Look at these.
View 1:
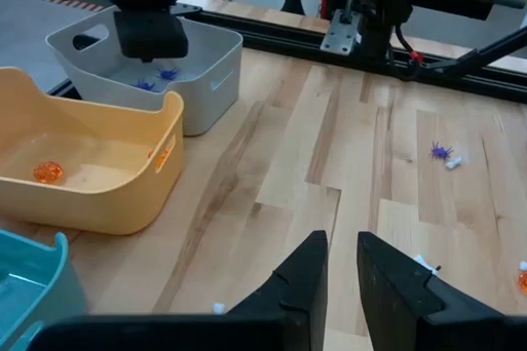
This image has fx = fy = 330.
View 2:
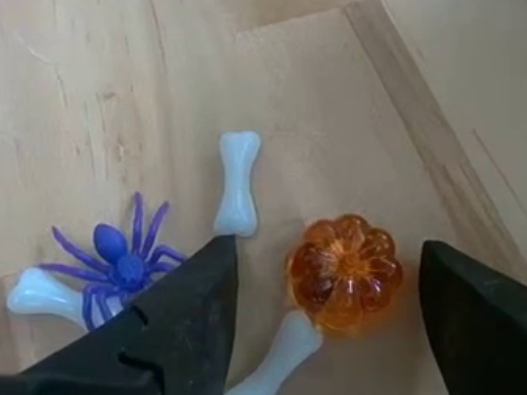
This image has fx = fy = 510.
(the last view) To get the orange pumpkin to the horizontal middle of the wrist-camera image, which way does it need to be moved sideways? Left
